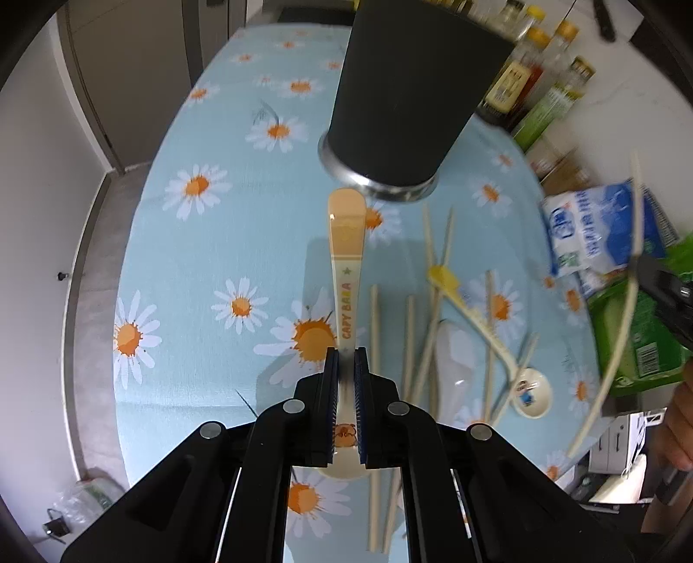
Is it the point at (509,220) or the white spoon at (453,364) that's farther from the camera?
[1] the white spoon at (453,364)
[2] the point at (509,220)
[2] the point at (509,220)
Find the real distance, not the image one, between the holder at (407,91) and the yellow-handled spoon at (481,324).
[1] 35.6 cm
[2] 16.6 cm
[2] 16.6 cm
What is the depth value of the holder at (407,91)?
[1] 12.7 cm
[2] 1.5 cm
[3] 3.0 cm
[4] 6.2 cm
[1] 12.7 cm
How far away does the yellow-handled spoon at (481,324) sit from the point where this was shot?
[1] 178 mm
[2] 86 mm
[1] 178 mm
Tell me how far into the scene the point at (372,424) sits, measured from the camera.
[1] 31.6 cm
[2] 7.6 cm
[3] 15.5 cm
[2] 7.6 cm
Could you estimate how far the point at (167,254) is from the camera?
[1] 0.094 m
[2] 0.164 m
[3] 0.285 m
[2] 0.164 m
